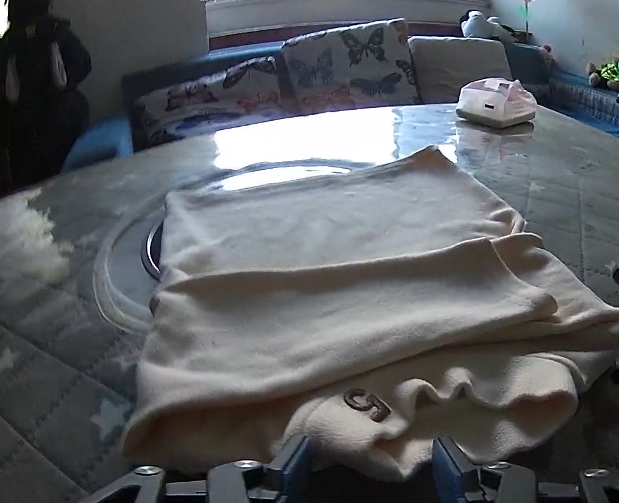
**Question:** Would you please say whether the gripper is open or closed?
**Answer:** It is open.

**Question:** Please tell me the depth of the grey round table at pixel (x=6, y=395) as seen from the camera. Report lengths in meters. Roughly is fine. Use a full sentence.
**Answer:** In camera coordinates, the grey round table at pixel (x=6, y=395) has a depth of 0.22 metres.

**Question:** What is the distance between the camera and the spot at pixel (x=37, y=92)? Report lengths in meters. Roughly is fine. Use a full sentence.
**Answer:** The estimated depth of the spot at pixel (x=37, y=92) from the camera is 1.30 metres.

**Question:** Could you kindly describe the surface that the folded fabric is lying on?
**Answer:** It is lying on a shiny grey tabletop with a pattern of stars and diagonal lines.

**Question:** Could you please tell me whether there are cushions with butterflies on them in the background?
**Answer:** Yes, there are cushions with butterflies on them in the background.

